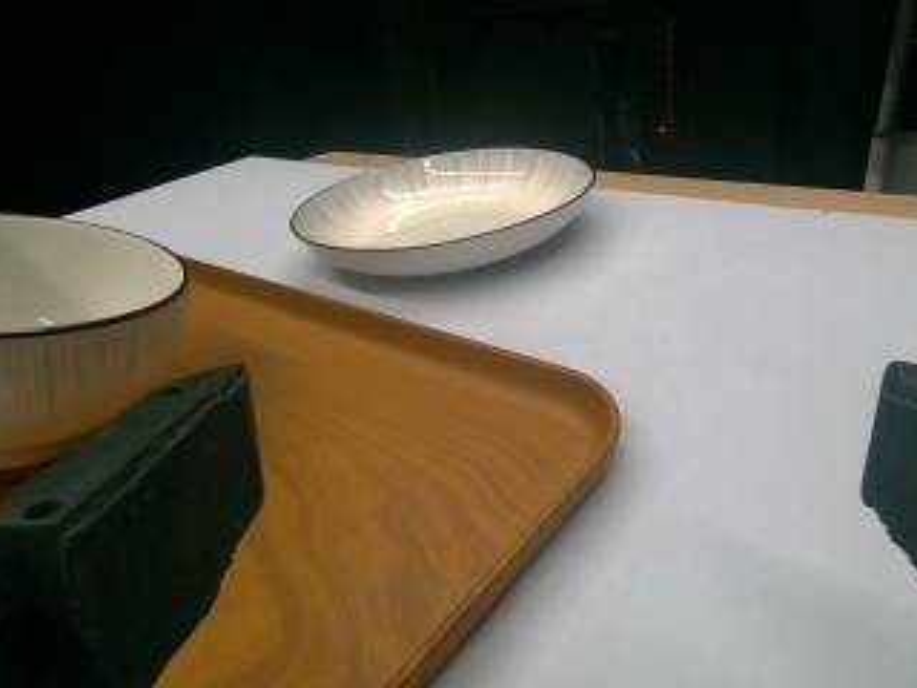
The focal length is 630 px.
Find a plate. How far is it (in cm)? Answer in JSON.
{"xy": [442, 202], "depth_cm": 43.5}
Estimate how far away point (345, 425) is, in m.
0.230
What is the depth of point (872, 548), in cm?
16.0
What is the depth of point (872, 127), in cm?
135.4
